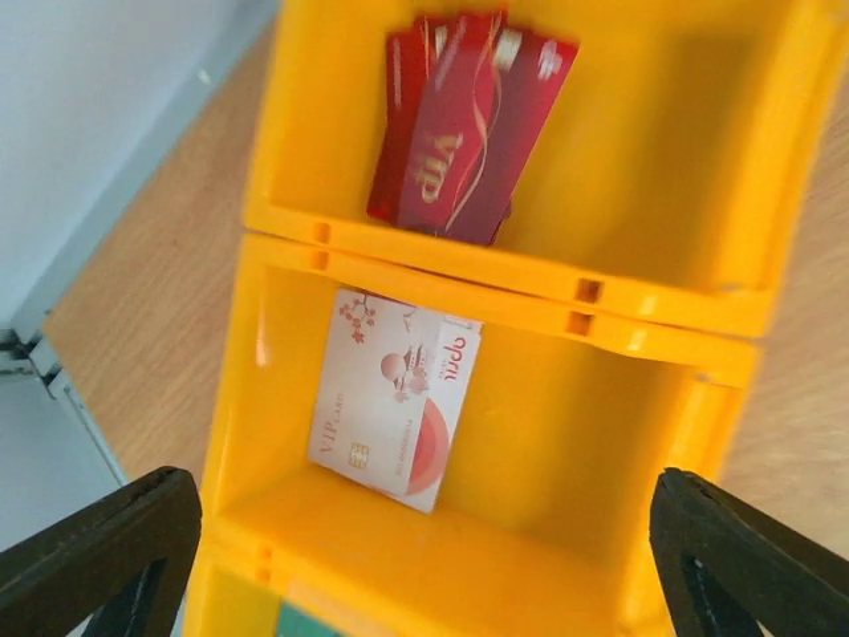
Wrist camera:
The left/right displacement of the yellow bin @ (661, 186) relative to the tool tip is 9cm to the right.
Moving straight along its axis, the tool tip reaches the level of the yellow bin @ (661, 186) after 14cm.
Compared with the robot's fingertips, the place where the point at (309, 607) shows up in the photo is lower.
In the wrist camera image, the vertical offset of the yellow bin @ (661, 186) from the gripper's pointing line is 3cm up.
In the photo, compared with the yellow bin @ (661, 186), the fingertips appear lower.
